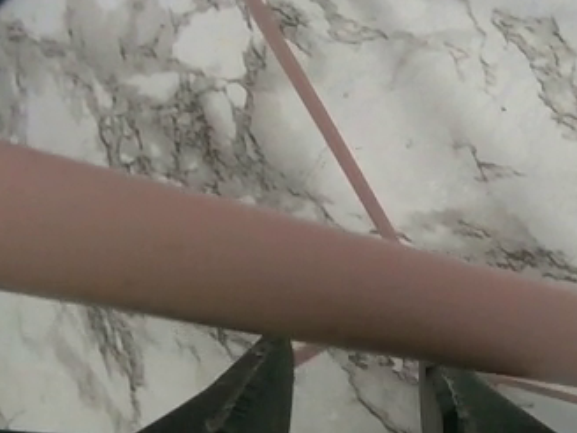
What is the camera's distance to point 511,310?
9.8 centimetres

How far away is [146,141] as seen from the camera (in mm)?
395

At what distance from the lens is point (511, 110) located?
276 millimetres

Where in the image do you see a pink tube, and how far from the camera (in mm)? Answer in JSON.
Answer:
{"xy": [342, 268], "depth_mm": 88}

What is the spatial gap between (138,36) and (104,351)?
0.181 metres

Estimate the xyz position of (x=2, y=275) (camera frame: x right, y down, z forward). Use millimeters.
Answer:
(-29, 6, 76)

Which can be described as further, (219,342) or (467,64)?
(219,342)

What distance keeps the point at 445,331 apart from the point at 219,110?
29.0 cm

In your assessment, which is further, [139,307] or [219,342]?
[219,342]

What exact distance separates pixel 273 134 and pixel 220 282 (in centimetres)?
26.7

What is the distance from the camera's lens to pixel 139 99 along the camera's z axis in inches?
16.02

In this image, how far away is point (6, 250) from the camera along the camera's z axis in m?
0.074

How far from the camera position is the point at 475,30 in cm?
29.4

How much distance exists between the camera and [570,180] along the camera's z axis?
25.5cm

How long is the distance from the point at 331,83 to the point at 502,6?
0.086m

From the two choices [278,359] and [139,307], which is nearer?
[139,307]

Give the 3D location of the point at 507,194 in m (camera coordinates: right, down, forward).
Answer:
(0.088, -0.009, 0.269)

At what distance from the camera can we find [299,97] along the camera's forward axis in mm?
332
